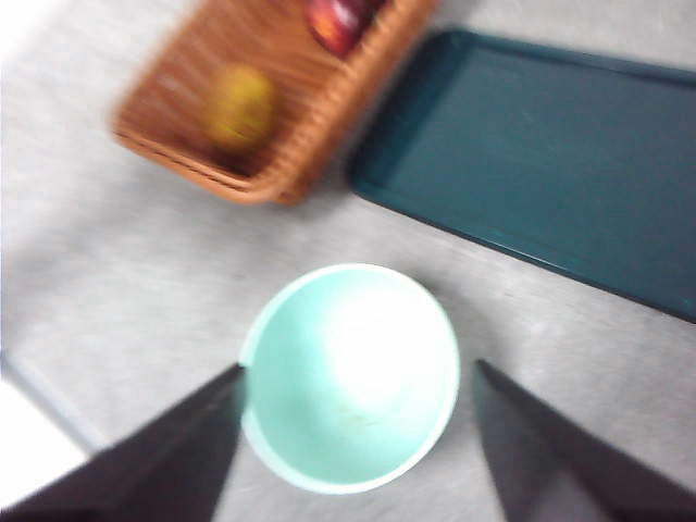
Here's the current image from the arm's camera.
Width of the yellowish-tan fruit at pixel (241, 106) please. [centimetres] A rough figure will do. Reply in plain English.
Answer: I'd put it at 5 cm.
Estimate the distance that separates the basket at pixel (272, 98) and the tray at pixel (544, 163). [centimetres] A rough figure will do. Reply in plain English.
Answer: approx 21 cm
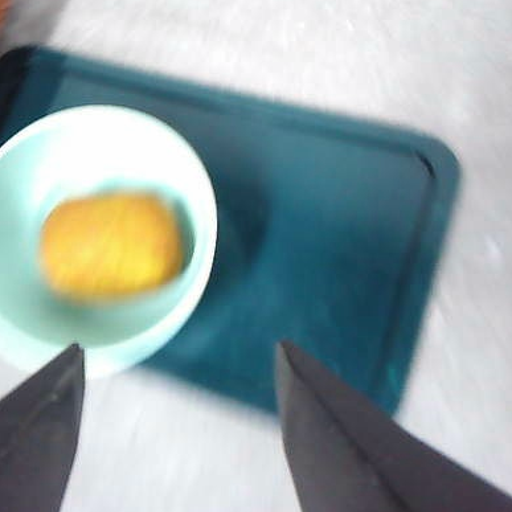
Width of the tan-brown oval fruit at pixel (111, 245) please. [centimetres] A rough figure will do. Reply in plain English.
Answer: I'd put it at 7 cm.
